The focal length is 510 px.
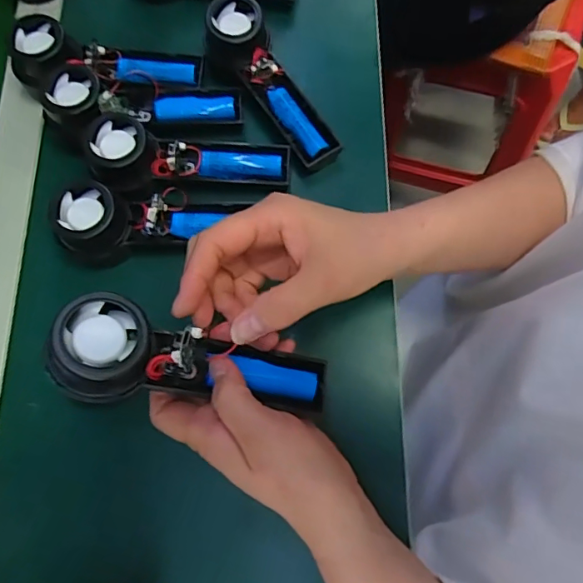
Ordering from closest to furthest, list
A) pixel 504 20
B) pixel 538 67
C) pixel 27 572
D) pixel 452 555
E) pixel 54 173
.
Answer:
1. pixel 452 555
2. pixel 27 572
3. pixel 54 173
4. pixel 504 20
5. pixel 538 67

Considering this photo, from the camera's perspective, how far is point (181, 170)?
1.367ft

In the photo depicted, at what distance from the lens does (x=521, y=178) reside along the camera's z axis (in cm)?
36.3

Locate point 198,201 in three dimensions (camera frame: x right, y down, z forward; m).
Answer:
(-0.077, -0.075, 0.424)

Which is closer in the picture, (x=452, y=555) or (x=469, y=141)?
(x=452, y=555)

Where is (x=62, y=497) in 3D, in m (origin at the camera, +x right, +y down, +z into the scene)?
(-0.169, 0.152, 0.374)

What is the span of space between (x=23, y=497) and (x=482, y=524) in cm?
31.4

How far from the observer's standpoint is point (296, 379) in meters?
0.31

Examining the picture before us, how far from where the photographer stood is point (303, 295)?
276 millimetres

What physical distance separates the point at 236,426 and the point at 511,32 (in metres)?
0.71

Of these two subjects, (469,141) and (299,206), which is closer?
(299,206)

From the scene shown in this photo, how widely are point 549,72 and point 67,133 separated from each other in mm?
720

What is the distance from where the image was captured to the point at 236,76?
44.1 cm

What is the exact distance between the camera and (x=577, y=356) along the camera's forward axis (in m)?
0.26

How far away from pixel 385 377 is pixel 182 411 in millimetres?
164

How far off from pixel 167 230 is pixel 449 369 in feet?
0.80

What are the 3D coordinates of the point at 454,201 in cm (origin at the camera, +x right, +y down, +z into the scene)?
(10.8, -5.9, 33.7)

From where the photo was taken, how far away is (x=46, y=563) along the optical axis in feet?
1.17

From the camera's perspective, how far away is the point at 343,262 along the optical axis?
0.928 ft

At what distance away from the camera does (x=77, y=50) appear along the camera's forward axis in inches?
17.71

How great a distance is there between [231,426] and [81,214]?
0.21 metres

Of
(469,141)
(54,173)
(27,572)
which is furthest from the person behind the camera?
(469,141)

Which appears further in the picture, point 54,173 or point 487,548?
point 54,173
